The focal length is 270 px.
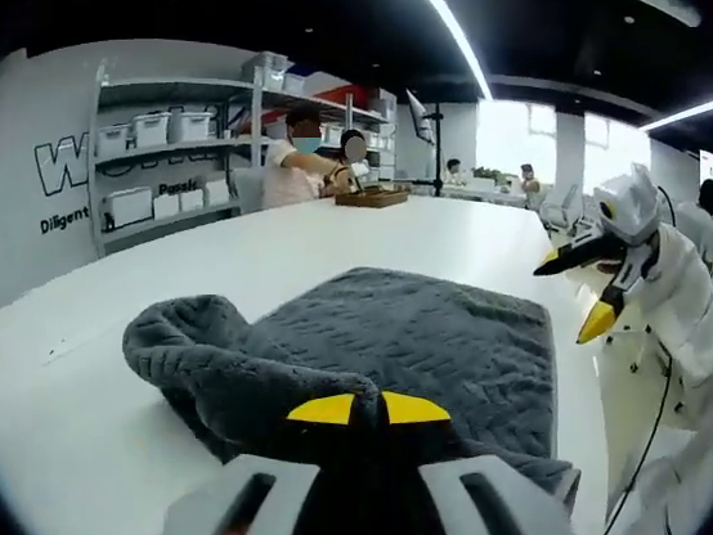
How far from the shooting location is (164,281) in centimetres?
43.6

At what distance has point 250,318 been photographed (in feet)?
1.062

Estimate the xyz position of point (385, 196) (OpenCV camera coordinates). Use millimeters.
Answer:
(131, -328, 1214)

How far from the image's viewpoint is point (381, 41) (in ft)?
8.840

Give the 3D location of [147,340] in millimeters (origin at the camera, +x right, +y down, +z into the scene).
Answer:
(-159, 54, 156)

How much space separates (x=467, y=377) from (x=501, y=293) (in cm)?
19.9

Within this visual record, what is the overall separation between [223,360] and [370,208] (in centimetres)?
105.4

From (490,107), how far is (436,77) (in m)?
1.342

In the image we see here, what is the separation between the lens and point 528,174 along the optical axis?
3.503 m

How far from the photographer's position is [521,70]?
117.60 inches

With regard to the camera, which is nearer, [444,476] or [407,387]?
[444,476]

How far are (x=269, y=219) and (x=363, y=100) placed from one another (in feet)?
14.990

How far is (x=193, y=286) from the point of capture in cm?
41.6

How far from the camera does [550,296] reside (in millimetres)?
355

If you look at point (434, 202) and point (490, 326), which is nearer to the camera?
point (490, 326)

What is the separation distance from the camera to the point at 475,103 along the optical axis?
14.990ft

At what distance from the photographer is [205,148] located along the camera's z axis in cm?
229.0

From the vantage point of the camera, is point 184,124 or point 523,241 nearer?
point 523,241

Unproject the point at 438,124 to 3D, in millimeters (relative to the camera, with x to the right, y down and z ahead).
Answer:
(613, -1096, 1800)

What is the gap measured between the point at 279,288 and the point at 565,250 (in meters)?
0.415

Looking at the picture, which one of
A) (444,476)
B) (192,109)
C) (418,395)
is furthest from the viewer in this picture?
(192,109)

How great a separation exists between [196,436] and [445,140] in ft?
19.603

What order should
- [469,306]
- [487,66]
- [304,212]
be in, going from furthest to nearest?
[487,66]
[304,212]
[469,306]
